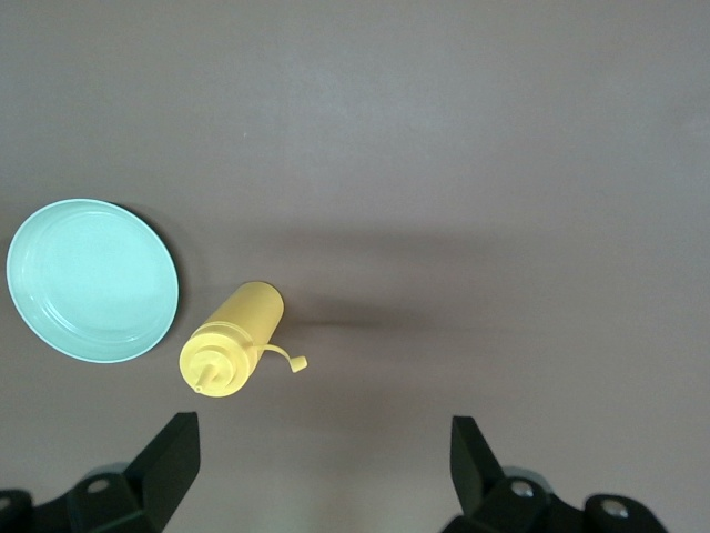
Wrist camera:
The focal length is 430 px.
Prompt: What distance along the pointing axis separates the jaws from the yellow squeeze bottle in millimeters? Tell me briefly.
Response: The axial distance from the jaws to the yellow squeeze bottle is 192 millimetres.

Prompt: State whether the yellow squeeze bottle appears left or right of the gripper. Tell me briefly.
Response: Horizontally, the yellow squeeze bottle is offset from the gripper to the left.

